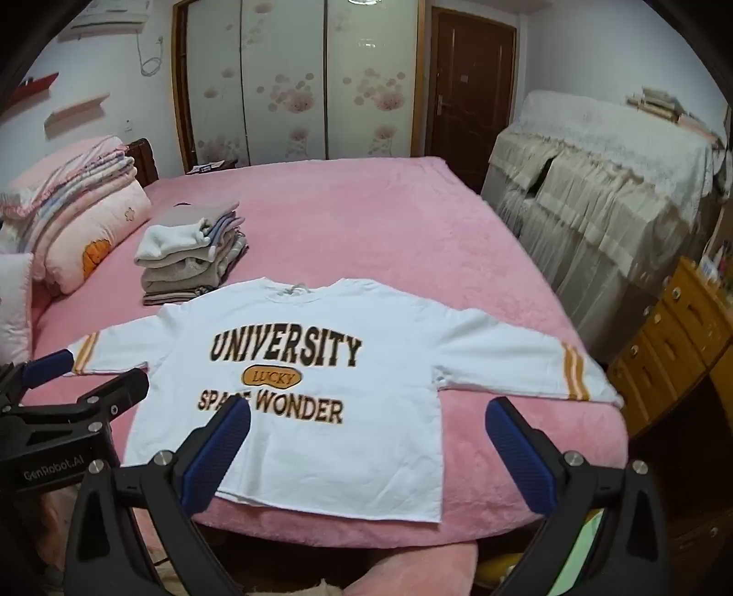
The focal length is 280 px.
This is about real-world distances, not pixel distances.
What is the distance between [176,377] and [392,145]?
7.469ft

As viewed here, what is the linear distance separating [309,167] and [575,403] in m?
1.55

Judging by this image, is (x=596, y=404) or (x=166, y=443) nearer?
(x=166, y=443)

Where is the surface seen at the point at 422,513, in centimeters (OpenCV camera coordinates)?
(6.7, 24.4, 28.1)

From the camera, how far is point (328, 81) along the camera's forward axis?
5.290ft

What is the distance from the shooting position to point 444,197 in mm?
960

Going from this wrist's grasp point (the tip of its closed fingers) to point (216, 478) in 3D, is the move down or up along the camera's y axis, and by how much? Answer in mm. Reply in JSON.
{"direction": "down", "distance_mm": 23}

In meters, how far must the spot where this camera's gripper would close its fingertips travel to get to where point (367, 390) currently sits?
0.28

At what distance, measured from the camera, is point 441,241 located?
2.332 ft

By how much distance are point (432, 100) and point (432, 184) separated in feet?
6.39

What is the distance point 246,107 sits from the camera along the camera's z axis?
1.71 meters

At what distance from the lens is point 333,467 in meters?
0.32

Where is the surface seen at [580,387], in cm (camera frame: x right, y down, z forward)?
(36.9, 12.3, 37.5)

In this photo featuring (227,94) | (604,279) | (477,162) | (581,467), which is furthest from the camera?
(477,162)

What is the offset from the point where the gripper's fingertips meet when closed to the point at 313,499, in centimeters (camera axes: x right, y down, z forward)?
(-6.9, 18.9, 16.1)

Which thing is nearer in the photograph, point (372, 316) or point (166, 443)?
point (166, 443)

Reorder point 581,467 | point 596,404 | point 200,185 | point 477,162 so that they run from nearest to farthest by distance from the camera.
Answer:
point 581,467 < point 596,404 < point 200,185 < point 477,162

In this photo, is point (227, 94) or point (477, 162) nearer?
point (227, 94)

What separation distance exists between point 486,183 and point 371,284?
1814 mm

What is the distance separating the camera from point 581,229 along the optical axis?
0.88 meters

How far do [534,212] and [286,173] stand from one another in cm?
132.1

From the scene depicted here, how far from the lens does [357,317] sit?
0.51 metres

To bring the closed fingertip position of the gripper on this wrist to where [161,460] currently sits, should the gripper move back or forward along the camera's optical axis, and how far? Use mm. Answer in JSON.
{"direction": "back", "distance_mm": 65}

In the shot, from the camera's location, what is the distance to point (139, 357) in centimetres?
41.6

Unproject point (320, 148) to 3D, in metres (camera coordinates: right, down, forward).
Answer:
(-0.405, -1.403, 2.025)

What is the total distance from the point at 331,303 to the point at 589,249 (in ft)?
3.45

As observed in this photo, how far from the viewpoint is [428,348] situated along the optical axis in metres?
0.45
